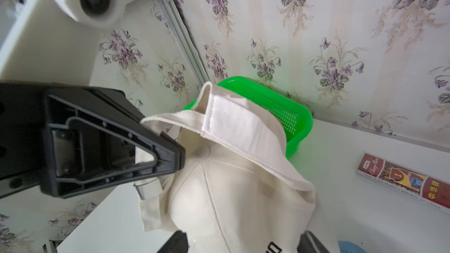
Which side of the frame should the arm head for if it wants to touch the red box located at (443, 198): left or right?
right
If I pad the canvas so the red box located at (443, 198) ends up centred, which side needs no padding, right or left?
left
